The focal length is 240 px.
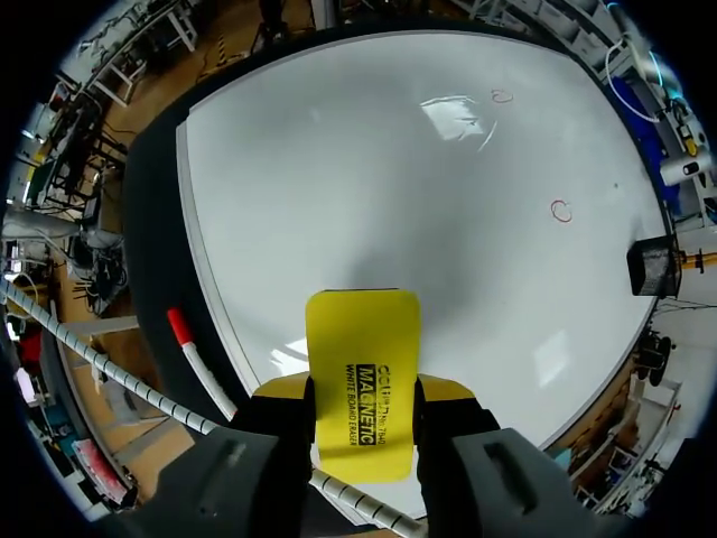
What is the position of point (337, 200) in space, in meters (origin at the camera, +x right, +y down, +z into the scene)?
(-0.021, -0.059, 0.181)

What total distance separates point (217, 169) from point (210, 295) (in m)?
0.12

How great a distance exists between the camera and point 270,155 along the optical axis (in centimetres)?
18.3

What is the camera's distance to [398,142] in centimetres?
18.4

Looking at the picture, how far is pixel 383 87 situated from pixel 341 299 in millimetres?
227

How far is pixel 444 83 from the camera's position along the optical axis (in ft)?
0.62

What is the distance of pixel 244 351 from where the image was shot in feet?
0.57

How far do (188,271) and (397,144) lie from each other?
226mm

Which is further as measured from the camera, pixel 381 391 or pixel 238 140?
pixel 238 140

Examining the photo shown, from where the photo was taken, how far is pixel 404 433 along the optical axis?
86 mm

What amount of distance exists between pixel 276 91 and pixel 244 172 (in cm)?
10.8

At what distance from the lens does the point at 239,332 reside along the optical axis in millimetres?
175

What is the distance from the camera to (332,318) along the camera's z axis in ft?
0.30

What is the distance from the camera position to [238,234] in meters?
0.18

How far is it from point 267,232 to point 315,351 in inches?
4.96

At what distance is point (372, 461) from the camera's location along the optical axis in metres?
0.09

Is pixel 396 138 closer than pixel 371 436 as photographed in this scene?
No

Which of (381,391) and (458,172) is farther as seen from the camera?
(458,172)

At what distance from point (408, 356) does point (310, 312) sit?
4.3cm

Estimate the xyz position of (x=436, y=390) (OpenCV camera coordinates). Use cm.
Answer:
(2.8, 4.6, 8.2)

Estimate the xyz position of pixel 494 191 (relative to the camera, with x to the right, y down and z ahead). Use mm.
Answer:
(119, -76, 183)
